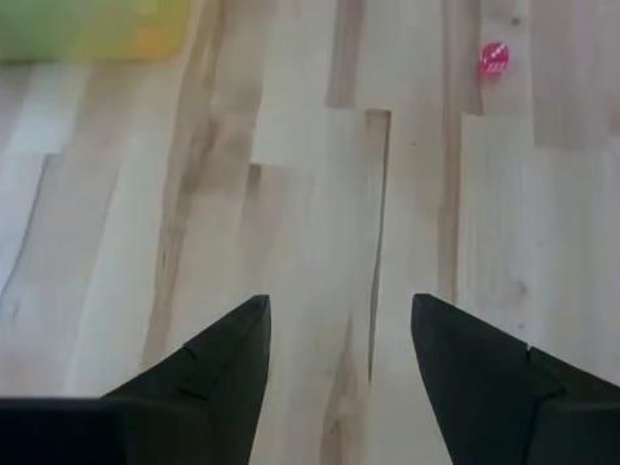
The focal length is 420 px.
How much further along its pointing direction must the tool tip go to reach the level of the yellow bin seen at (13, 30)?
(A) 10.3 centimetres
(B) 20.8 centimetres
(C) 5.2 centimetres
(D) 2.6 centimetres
(B) 20.8 centimetres
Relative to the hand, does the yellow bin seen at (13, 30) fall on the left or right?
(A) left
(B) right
(A) left
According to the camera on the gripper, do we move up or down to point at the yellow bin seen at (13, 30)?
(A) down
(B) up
(B) up
